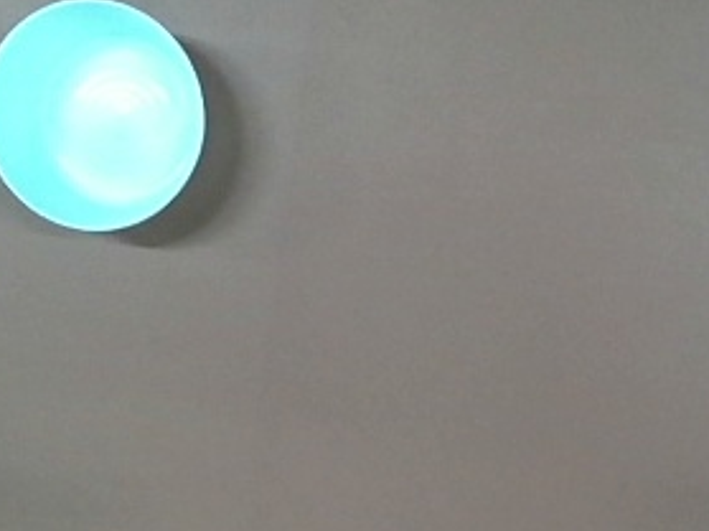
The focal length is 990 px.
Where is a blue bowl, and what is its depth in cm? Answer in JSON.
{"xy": [90, 97], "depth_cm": 55.4}
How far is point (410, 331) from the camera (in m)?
0.57
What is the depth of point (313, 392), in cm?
57.4
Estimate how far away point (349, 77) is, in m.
0.55
